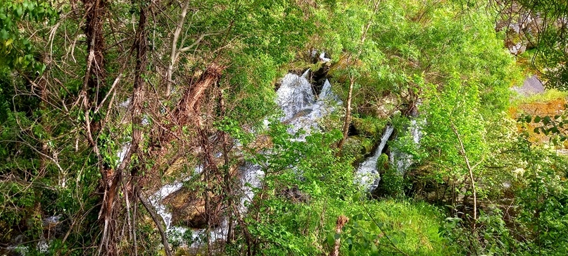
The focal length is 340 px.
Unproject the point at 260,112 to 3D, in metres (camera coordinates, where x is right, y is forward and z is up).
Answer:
(-0.52, 7.34, 0.33)

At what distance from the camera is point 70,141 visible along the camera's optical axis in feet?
13.0

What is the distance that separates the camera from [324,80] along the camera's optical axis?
50.1ft

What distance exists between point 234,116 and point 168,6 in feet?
6.96

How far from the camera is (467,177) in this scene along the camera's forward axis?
813 centimetres

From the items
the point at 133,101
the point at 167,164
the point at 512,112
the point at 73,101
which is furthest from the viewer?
the point at 512,112

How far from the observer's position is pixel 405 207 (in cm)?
919

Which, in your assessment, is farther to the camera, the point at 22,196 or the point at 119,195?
the point at 22,196

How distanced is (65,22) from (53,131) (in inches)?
60.6

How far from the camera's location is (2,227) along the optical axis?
246 inches

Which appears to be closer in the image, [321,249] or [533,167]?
[533,167]

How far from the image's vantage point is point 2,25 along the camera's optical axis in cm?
187

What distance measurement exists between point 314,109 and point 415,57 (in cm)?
494

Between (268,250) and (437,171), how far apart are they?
5.70m

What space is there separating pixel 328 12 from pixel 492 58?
16.7 feet

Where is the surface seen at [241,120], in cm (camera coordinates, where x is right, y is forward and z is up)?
(-79, 624, 14)

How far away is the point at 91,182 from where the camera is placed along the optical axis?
12.9 ft

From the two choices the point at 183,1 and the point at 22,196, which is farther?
the point at 183,1

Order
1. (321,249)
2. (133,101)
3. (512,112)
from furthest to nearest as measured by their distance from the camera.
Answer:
1. (512,112)
2. (321,249)
3. (133,101)

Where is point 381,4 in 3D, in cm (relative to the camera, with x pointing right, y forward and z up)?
(275, 965, 349)

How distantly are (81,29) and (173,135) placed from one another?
1.45 meters

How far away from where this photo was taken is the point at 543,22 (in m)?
2.94

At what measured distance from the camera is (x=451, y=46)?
30.7ft
